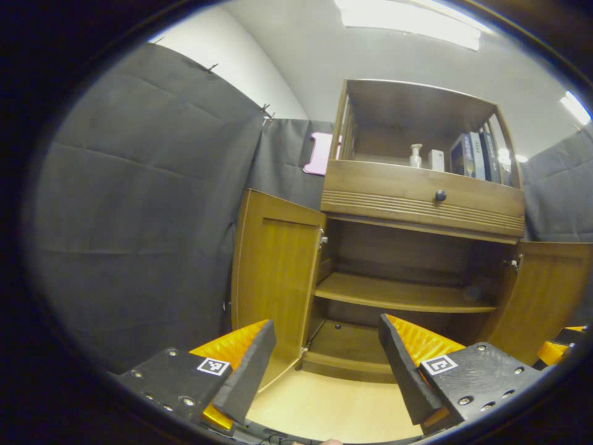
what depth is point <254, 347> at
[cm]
9.3 cm.
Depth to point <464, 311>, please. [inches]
12.5 in.
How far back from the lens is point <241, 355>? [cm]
8.3 cm.
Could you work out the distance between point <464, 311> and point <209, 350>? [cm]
56.2 cm.
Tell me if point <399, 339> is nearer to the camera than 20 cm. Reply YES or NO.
YES.
